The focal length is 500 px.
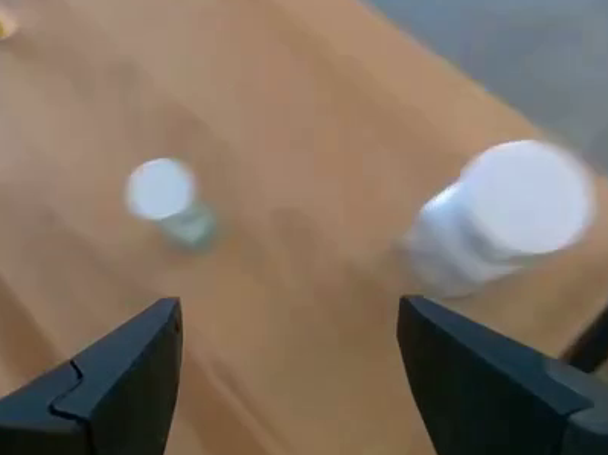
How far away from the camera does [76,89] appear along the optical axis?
27.9 cm

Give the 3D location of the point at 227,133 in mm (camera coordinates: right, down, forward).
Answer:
(-42, -52, 269)

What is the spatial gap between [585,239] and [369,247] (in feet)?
0.332

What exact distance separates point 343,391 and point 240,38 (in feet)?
0.662

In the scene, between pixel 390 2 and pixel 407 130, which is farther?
pixel 390 2

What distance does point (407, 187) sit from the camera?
25.9cm

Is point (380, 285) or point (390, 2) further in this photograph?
point (390, 2)

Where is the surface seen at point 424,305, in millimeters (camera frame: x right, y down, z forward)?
(24, 16, 102)

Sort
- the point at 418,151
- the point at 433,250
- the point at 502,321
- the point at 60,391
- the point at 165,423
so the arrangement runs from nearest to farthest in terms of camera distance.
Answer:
the point at 60,391, the point at 165,423, the point at 433,250, the point at 502,321, the point at 418,151

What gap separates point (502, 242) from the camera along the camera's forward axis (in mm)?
164

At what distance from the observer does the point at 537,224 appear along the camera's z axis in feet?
0.540

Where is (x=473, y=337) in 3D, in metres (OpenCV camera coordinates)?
(0.028, 0.018, 0.085)

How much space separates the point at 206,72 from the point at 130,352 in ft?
0.770

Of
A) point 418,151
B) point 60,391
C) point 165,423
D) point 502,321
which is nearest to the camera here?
point 60,391

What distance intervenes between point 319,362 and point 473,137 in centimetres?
14.0

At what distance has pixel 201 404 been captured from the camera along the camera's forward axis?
23.1cm

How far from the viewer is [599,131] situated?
1.285 meters

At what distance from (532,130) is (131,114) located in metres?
0.215

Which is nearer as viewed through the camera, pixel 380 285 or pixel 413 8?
pixel 380 285

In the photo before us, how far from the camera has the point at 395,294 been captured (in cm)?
24.5

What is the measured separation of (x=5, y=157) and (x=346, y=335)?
14.71 inches

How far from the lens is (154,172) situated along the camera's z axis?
0.198 meters

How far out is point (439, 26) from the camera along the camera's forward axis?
4.509ft
